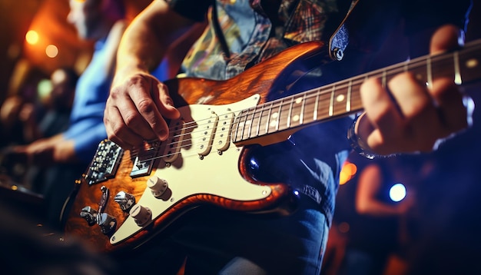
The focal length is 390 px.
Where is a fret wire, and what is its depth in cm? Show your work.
Location: (457, 69)
Endpoints: (456, 51), (458, 84)
Apparent size = √((458 − 456)² + (84 − 51)²) = 33 px
Actual size ≈ 4.5 cm
Distance from the camera = focal length × actual size / apparent size = 390 × 4.5 / 33 = 53.2 cm
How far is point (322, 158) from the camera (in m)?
0.774
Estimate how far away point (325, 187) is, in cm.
76.6
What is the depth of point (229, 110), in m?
0.778
